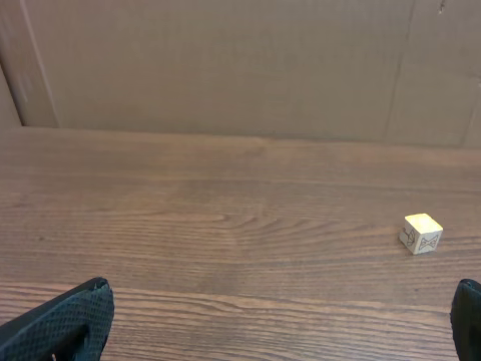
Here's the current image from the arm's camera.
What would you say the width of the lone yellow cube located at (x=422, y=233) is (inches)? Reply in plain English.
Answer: The breadth of the lone yellow cube located at (x=422, y=233) is about 1.5 inches.
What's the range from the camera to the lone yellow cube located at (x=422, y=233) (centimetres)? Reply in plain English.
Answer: Looking through the camera, the lone yellow cube located at (x=422, y=233) is about 33.1 centimetres away.
